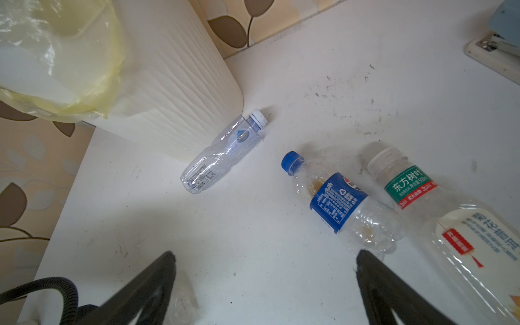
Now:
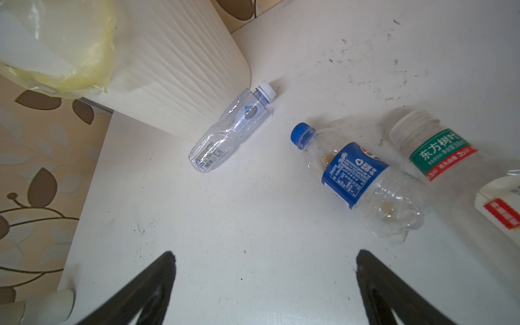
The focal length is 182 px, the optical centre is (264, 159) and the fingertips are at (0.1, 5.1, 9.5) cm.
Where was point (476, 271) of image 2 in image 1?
[441, 291]
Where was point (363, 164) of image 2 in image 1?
[346, 194]
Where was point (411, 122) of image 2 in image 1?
[385, 157]
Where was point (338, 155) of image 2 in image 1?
[324, 185]
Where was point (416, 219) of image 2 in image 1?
[390, 245]
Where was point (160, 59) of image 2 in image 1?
[161, 88]
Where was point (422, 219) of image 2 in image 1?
[395, 244]
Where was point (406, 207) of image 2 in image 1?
[382, 233]
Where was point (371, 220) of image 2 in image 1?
[353, 245]
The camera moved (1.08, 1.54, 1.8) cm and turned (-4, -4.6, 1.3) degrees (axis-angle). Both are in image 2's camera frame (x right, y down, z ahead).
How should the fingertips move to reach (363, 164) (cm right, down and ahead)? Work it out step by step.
In image 1: (346, 194)
Lens distortion: small, but non-square pixels can throw off triangulation
Depth ≈ 17.7 cm
Right of the camera = (x − centre x) × depth ÷ focal length = (363 − 264) × 17.7 ÷ 182 = 9.6 cm
Down from the camera = (y − centre y) × depth ÷ focal length = (164 − 159) × 17.7 ÷ 182 = 0.5 cm
Offset = (right, down, depth) − fingertips = (9.6, 0.5, 17.7) − (0.1, 5.1, 9.5) = (9.5, -4.6, 8.2) cm
Between the fingers? no
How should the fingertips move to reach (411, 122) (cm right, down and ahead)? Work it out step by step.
In image 1: (385, 157)
Lens distortion: small, but non-square pixels can throw off triangulation
Depth ≈ 18.2 cm
Right of the camera ≈ 14.7 cm
Down from the camera ≈ -3.4 cm
Offset = (right, down, depth) − fingertips = (14.7, -3.4, 18.2) − (0.1, 5.1, 9.5) = (14.6, -8.5, 8.7) cm
Between the fingers? no
